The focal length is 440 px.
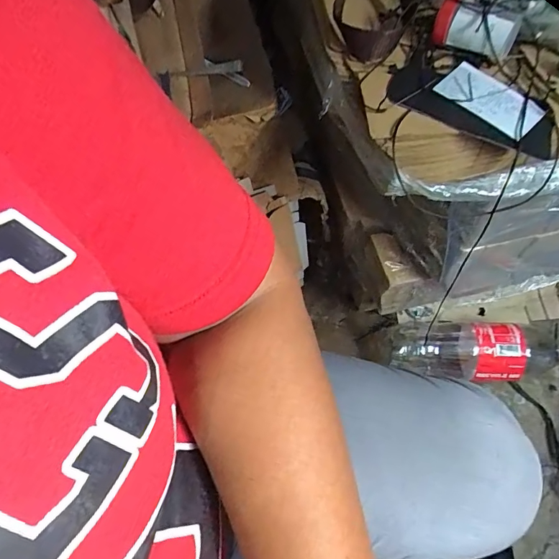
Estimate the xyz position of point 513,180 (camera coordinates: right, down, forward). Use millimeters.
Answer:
(218, -92, 402)

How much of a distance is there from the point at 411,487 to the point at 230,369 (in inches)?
5.79

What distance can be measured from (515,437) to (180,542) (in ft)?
0.699

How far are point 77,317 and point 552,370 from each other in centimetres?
79.9

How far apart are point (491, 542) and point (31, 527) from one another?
0.280 metres

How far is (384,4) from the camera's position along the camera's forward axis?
1.542 feet

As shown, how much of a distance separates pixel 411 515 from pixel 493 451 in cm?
6.4

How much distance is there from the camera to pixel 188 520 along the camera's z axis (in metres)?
0.207

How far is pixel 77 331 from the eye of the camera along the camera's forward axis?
0.426 feet

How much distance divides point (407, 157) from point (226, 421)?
29.4 cm

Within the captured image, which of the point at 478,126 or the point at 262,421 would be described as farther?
the point at 478,126

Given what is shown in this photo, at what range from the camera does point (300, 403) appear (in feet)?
0.689

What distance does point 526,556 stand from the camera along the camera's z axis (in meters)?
0.598

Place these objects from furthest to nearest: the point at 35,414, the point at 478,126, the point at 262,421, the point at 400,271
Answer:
the point at 400,271
the point at 478,126
the point at 262,421
the point at 35,414

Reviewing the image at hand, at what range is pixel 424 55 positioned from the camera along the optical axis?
0.422 meters

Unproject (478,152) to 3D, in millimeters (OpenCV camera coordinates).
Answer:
(178, -113, 386)

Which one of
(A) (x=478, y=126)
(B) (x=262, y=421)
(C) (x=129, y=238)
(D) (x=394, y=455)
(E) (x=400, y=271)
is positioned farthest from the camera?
(E) (x=400, y=271)

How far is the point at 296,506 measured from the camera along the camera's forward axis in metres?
0.196

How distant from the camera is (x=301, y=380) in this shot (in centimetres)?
21.3

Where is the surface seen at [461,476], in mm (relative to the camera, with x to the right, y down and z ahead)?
(111, 120, 264)

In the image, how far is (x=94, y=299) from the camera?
0.132m

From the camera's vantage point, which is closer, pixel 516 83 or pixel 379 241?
pixel 516 83

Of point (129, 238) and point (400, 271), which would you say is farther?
point (400, 271)
